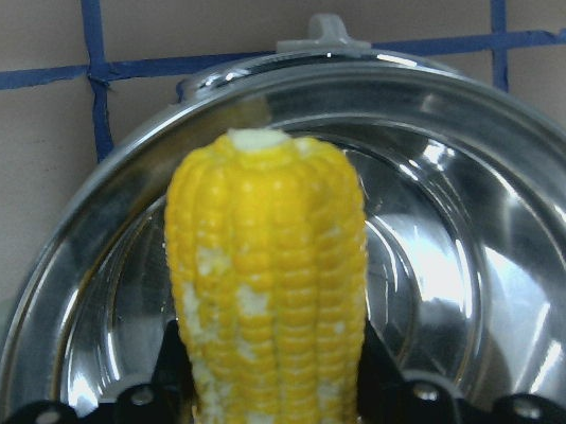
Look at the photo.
* **the lid along-axis distance ahead of gripper:** 4 inches
* **the lid lateral offset from jaws:** right 4 inches
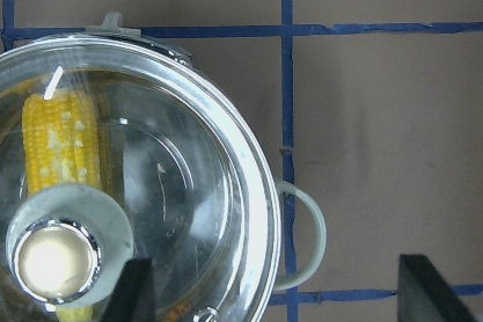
* **the lid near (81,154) along-axis distance ahead of gripper:** 9 inches
* **the lid lateral offset from jaws:** left 5 inches
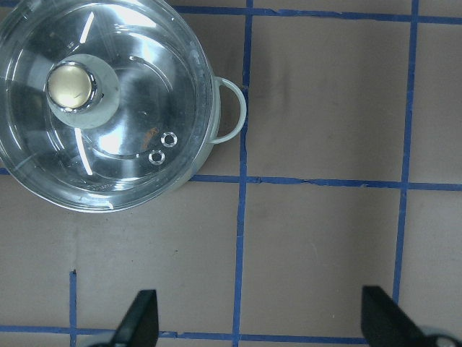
* **the lid along-axis distance ahead of gripper:** 7 inches
* **the lid lateral offset from jaws:** left 5 inches
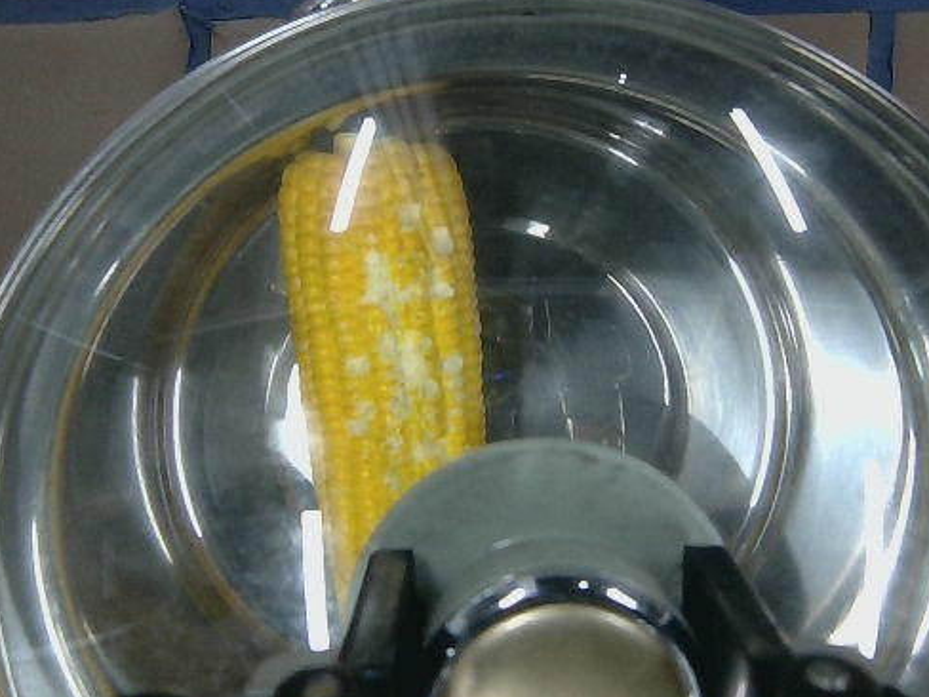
* **the lid along-axis distance ahead of gripper:** 3 inches
